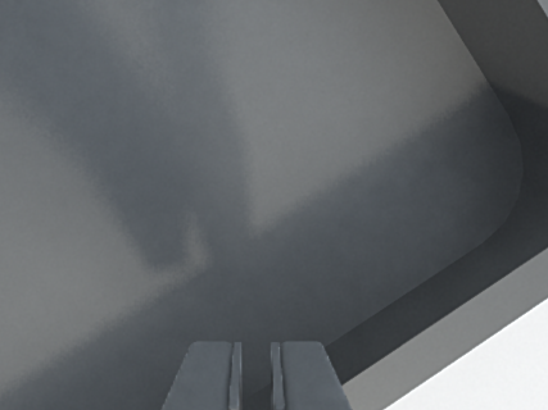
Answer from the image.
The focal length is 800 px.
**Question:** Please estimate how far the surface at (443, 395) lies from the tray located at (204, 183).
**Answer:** 2.8 inches

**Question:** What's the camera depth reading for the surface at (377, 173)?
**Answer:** 6.9 inches

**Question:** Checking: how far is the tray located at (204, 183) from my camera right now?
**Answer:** 6.6 inches

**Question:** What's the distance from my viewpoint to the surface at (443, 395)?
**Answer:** 6.9 inches

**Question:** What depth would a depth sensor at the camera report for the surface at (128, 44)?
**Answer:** 6.6 inches

